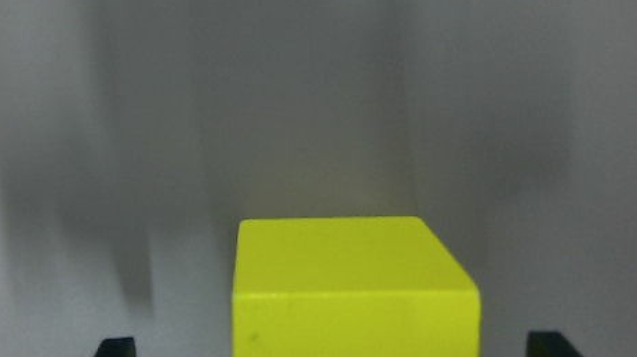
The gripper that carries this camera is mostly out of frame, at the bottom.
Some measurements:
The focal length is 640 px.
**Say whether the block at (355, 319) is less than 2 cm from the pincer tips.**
no

